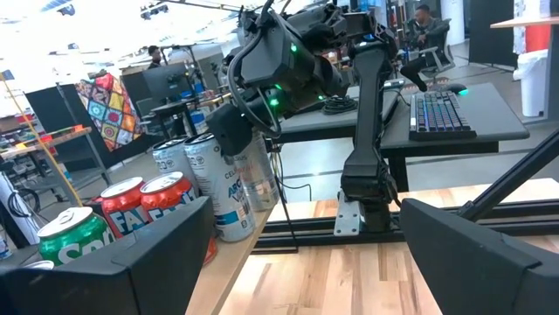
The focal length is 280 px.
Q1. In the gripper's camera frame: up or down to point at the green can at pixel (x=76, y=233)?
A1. down

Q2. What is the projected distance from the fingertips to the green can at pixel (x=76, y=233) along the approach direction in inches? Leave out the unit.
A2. 6.1

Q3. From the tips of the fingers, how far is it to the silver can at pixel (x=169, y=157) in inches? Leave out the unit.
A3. 12.5

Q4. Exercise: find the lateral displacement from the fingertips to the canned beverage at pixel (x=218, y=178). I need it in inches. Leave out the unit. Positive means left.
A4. 3.7

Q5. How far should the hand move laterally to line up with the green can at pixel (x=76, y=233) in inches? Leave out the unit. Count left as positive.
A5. 9.0

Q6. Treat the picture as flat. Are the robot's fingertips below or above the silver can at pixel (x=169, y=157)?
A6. below

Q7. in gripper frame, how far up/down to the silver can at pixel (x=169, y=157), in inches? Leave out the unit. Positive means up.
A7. -2.8

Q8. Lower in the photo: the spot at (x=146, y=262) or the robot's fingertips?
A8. the spot at (x=146, y=262)

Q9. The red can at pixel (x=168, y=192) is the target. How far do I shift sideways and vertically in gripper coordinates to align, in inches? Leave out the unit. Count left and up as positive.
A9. [5.8, -3.8]

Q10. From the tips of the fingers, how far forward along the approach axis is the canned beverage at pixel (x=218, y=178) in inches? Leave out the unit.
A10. 9.7

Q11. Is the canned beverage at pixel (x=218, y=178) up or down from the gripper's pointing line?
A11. down

